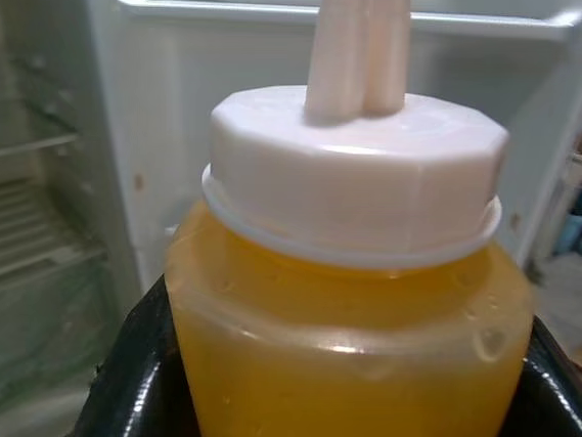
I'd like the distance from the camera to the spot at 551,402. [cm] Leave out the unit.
6.0
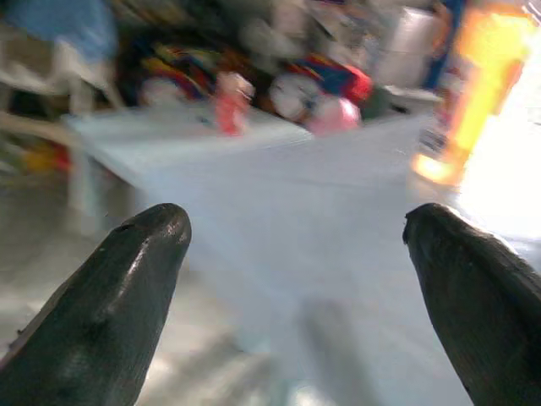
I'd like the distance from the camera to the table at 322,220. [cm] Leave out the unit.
26.7
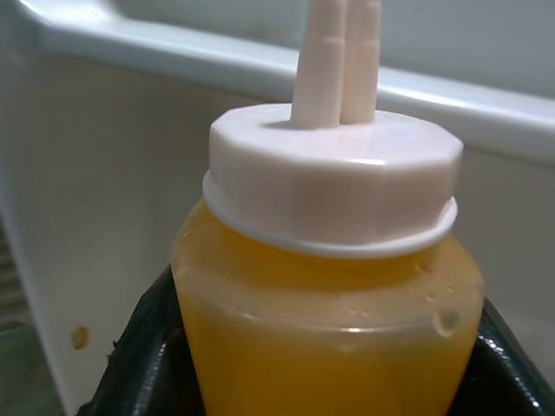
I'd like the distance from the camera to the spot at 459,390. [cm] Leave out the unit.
6.1
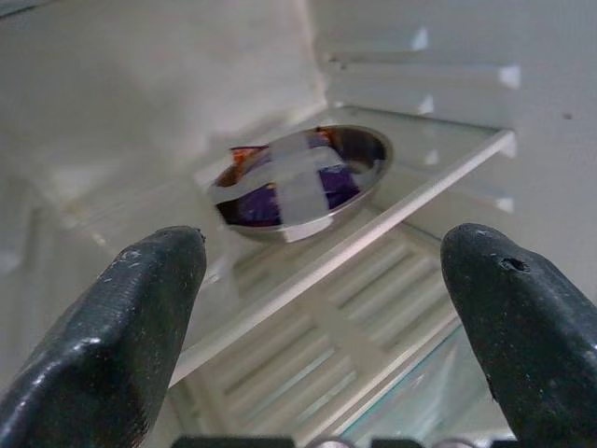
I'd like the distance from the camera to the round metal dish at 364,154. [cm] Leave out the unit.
33.1
